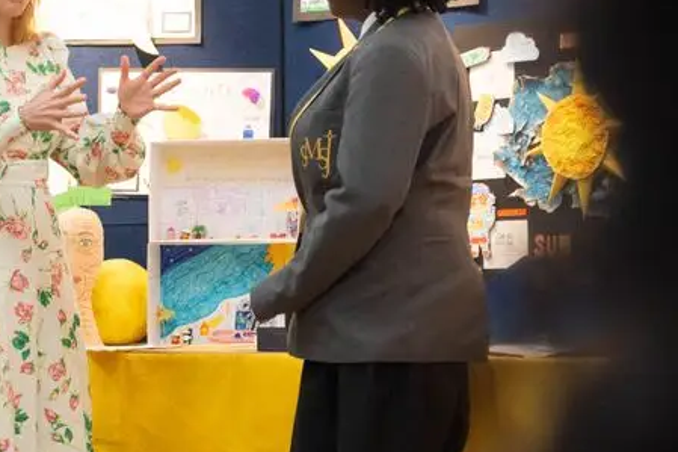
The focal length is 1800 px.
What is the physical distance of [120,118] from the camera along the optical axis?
3674 millimetres

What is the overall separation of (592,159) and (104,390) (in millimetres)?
3529

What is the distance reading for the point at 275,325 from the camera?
3.60m

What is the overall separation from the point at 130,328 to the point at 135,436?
0.83ft

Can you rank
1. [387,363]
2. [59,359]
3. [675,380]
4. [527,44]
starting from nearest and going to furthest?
[675,380]
[527,44]
[387,363]
[59,359]

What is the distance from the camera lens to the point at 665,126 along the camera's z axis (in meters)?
0.36

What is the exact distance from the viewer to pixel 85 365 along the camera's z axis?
362cm

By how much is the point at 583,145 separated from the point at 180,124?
4.05 meters

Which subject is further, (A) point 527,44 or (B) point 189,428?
(B) point 189,428

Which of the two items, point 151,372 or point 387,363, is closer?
point 387,363

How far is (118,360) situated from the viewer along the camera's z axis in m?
3.83

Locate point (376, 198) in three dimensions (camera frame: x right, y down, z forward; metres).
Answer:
(0.06, -0.04, 2.72)

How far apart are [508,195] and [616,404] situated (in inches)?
138

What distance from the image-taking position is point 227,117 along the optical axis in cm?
446

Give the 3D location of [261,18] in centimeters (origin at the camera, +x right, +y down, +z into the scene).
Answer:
(-19, -51, 451)

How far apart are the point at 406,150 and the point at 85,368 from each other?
1.16m

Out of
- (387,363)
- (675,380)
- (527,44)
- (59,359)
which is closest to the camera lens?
(675,380)

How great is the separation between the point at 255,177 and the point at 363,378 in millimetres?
1239

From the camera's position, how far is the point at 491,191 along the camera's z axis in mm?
3912

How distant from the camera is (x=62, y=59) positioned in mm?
3645

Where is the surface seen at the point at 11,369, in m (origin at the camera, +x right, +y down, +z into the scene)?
(-0.64, 0.28, 3.48)

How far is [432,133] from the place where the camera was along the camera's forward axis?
2809 mm

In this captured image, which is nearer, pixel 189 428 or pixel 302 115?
pixel 302 115
